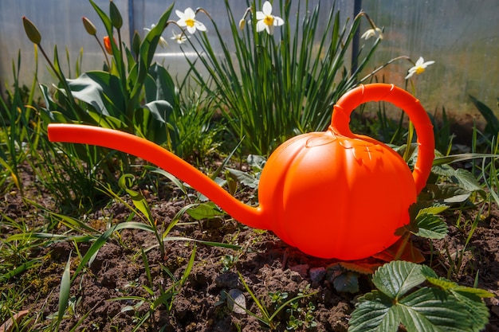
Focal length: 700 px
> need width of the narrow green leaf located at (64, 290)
0.011 meters
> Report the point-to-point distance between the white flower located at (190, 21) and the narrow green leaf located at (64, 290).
0.502 meters
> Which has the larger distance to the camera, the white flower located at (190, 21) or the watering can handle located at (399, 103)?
the white flower
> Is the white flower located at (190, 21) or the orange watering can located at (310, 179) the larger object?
the orange watering can
